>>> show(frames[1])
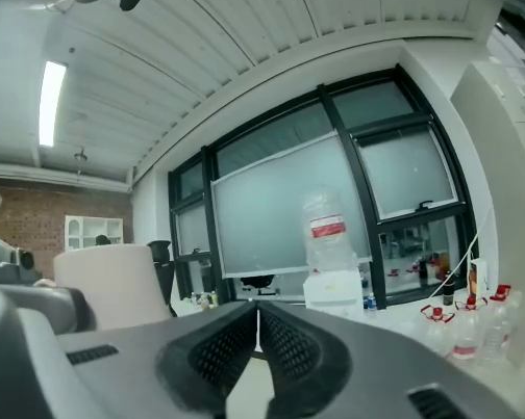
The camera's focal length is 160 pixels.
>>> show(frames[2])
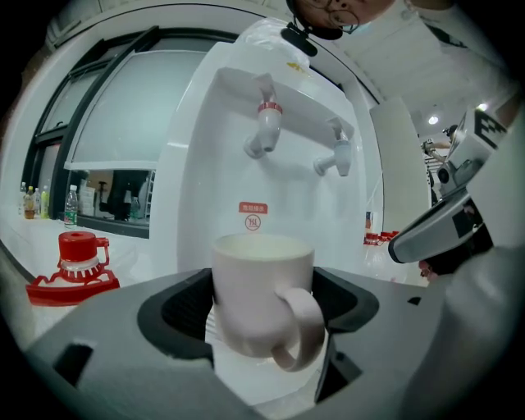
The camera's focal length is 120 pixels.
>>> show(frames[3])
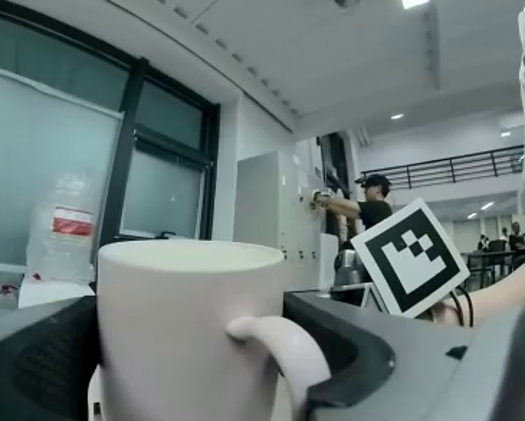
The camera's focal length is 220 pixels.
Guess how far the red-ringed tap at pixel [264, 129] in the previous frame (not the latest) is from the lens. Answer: 0.10 m.
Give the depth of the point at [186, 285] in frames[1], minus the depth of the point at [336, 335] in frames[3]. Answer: 2.06 m.
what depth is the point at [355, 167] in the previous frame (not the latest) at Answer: 0.18 m.
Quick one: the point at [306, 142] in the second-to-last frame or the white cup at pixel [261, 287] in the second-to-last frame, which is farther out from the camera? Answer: The point at [306, 142] in the second-to-last frame.
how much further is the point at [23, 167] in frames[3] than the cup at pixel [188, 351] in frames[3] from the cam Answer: 0.68 m.
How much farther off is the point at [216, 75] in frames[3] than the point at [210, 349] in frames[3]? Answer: 1.73 m.
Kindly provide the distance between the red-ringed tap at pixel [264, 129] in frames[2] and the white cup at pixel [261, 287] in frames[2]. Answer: 0.12 m.
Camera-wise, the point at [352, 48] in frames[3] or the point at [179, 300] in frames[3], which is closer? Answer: The point at [179, 300] in frames[3].
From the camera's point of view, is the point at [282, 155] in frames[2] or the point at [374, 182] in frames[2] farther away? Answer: The point at [374, 182] in frames[2].
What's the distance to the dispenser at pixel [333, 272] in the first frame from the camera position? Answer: 0.77 m.
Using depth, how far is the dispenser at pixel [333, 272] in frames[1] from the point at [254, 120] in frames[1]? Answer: 1.85 m.
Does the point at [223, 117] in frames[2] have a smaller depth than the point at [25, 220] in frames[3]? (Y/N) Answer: Y.
